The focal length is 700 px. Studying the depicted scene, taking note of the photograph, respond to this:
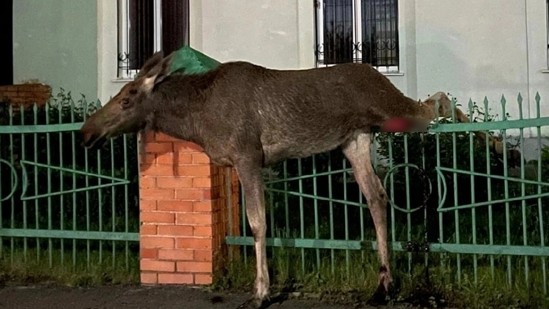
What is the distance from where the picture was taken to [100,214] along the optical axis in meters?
6.21

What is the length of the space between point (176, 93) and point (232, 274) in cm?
159

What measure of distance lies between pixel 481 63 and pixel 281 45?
123 inches

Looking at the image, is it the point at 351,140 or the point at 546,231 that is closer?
the point at 351,140

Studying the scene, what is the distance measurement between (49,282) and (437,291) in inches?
130

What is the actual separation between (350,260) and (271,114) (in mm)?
1501

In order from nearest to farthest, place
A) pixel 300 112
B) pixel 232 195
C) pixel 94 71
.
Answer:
pixel 300 112 → pixel 232 195 → pixel 94 71

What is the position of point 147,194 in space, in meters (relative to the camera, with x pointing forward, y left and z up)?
(5.81, 1.06, -0.33)

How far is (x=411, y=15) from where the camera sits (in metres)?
11.0

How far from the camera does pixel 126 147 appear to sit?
611cm

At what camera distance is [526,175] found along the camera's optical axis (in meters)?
7.84

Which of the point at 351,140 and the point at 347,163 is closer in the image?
the point at 351,140

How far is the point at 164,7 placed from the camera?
12.1 metres

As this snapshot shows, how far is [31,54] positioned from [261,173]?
841 centimetres

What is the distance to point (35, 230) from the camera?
20.7 ft

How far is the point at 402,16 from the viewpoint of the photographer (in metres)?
11.0

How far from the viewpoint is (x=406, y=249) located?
5.38m

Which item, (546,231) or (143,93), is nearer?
(143,93)

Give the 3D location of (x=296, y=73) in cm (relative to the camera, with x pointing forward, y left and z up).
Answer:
(523, -16, 60)

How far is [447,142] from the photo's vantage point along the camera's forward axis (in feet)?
21.7

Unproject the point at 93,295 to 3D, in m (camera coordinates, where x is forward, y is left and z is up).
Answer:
(5.67, 1.47, -1.14)

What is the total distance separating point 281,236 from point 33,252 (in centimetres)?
236

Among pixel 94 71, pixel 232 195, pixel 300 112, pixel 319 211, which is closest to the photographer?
pixel 300 112
